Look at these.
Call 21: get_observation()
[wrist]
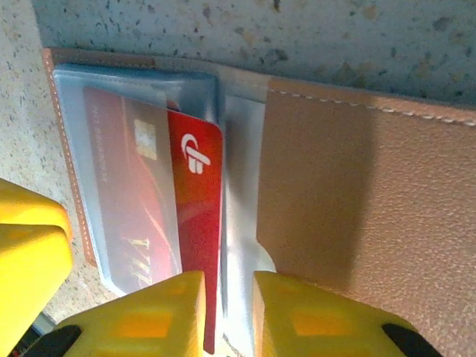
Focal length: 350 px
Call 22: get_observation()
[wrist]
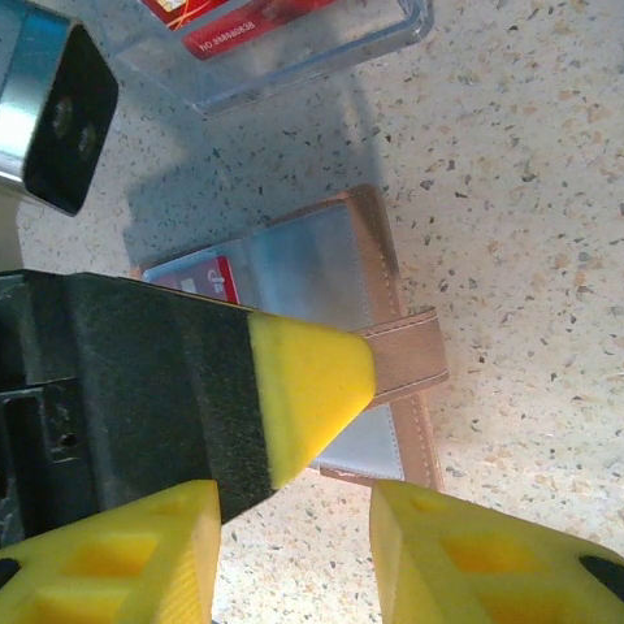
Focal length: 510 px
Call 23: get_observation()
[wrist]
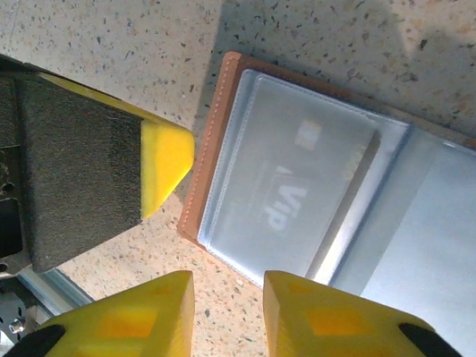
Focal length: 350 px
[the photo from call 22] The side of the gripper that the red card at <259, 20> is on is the left.
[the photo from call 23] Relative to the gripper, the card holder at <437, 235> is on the right.
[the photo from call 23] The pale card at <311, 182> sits 2.6 in from the gripper's fingertips.
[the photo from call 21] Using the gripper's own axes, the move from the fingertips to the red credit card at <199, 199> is 0.3 in left, 0.8 in up and 0.4 in forward.
